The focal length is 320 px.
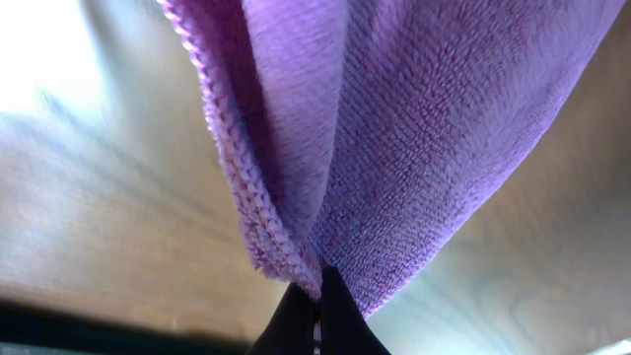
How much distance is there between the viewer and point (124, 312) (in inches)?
7.93

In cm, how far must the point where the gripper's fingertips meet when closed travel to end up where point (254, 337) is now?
19.7

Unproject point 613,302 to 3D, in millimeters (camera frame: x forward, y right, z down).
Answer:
(373, 354, 148)

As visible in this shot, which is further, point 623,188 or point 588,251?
point 588,251

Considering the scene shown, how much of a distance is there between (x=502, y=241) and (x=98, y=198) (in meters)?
0.250

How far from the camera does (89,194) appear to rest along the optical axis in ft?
0.450

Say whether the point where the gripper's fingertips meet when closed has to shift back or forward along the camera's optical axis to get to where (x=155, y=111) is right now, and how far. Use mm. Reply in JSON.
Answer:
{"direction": "forward", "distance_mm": 23}

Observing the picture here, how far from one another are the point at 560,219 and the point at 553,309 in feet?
0.641

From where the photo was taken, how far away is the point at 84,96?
0.109 m

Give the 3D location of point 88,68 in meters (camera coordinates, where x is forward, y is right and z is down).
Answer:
(0.104, -0.073, -0.035)

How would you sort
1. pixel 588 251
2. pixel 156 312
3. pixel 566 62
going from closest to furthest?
1. pixel 566 62
2. pixel 156 312
3. pixel 588 251

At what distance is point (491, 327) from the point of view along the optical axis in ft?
1.158

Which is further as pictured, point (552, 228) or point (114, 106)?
point (552, 228)

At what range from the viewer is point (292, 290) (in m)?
0.077

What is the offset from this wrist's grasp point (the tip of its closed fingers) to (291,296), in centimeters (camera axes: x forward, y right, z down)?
(-2.1, -0.5, -0.7)

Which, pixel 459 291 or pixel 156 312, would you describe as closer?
pixel 156 312

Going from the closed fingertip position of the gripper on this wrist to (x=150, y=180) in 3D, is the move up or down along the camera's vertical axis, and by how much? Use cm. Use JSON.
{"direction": "up", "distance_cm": 3.3}

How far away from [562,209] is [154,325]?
0.952 feet

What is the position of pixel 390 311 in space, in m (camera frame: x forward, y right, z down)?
(0.274, 0.067, 0.116)

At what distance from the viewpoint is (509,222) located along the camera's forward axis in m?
0.213

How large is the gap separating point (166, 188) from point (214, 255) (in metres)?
0.055

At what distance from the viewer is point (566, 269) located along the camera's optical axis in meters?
0.284

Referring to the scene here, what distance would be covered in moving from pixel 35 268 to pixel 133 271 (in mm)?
45

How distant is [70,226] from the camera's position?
147 millimetres

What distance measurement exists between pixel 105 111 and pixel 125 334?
0.180 metres

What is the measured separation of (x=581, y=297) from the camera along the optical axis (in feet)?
1.121

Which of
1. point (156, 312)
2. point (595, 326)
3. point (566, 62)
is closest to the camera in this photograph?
point (566, 62)
